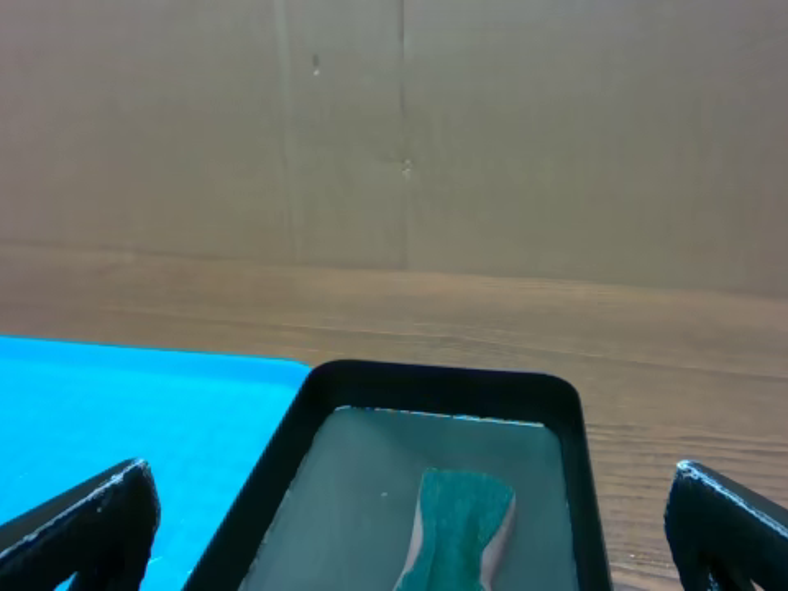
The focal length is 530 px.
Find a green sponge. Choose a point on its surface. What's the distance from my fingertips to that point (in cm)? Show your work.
Where the fingertips would meet: pixel (407, 489), depth ≈ 9.5 cm
Green sponge: pixel (467, 501), depth ≈ 28.9 cm
Forward = object depth − fingertip depth = 28.9 − 9.5 = 19.4 cm
Right of the fingertips ≈ 3.2 cm
Down from the fingertips ≈ 7.8 cm
Distance = √(forward² + right² + down²) = √(19.4² + 3.2² + 7.8²) = 21.2 cm
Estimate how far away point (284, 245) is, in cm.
68.8
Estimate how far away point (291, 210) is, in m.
0.666
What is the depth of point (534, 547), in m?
0.292
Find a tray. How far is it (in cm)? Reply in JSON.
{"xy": [22, 412], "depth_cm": 41.2}
